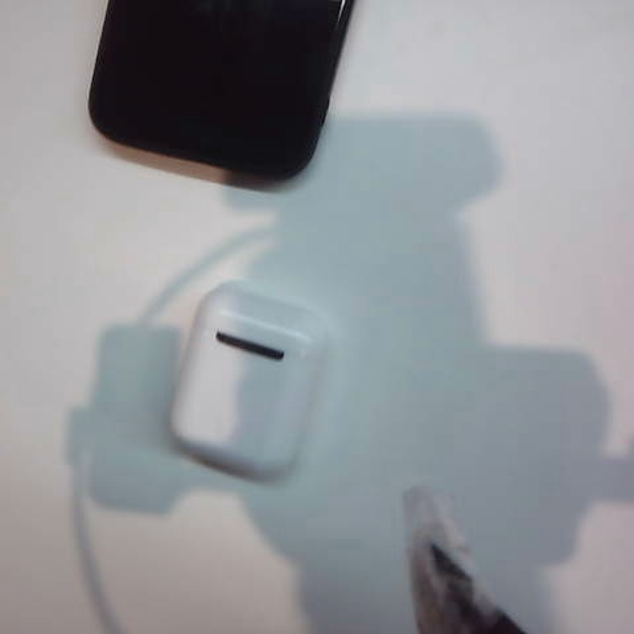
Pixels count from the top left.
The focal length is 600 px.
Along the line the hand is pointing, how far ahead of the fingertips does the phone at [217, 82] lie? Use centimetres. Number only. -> 14.3
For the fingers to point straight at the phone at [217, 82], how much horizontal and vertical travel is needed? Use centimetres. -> right: 0.2, up: 4.4
